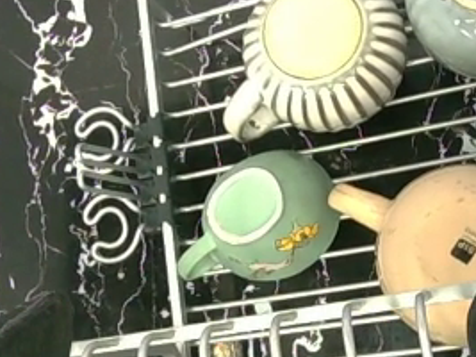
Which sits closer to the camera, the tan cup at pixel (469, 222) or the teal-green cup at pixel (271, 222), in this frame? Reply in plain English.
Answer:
Checking the tan cup at pixel (469, 222) against the teal-green cup at pixel (271, 222), the one with less depth is the tan cup.
